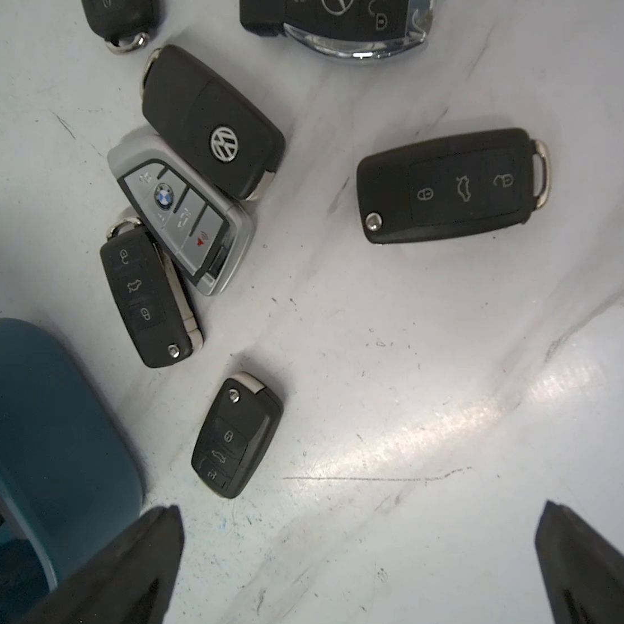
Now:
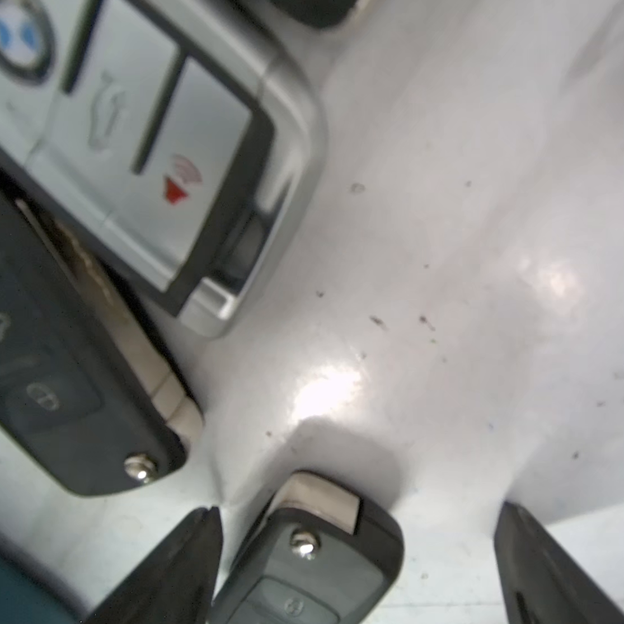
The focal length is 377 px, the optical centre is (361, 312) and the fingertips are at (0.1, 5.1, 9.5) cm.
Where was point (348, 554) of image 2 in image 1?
[252, 402]
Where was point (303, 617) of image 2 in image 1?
[232, 443]
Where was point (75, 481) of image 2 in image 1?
[148, 358]
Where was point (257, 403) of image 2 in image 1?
[226, 337]
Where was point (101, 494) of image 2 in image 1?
[157, 365]
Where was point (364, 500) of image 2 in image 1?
[267, 388]
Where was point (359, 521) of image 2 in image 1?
[260, 391]
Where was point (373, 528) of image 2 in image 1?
[266, 396]
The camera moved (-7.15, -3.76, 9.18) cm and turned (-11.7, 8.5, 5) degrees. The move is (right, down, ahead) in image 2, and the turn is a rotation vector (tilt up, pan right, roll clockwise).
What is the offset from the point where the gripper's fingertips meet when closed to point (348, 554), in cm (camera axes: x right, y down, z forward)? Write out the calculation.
Same point in image 1: (252, 402)
Lens distortion: small
Without the rotation = (252, 402) rotated by (11.7, -8.5, -5) degrees = (198, 338)
Disparity in y = 338 - 554 = -216 px
Pixels from centre = 338 - 312 = 26 px
Depth = (focal length * move down - pixels from centre * move ahead) / disparity = (377 * (-3.76) - 26 * 9.18) / (-216) = (-1417.52 - 238.68) / (-216) = -1656.2 / (-216) = 7.7 cm
Right of the camera ~ -0.3 cm
Down from the camera ~ 4.6 cm
From the fingertips = (right, down, depth) - fingertips = (-0.3, 4.6, 7.7) - (0.1, 5.1, 9.5) = (-0.4, -0.5, -1.8) cm
Between the fingers? maybe
